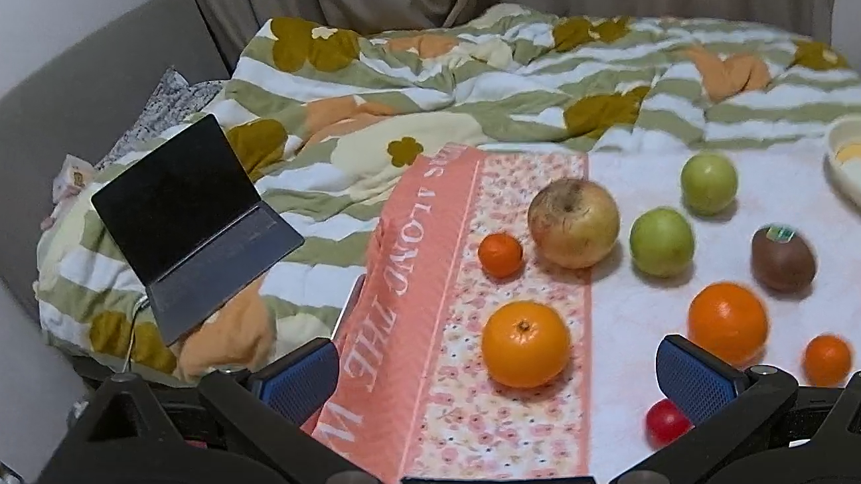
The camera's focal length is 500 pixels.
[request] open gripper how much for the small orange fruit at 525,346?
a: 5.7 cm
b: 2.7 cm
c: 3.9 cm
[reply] a
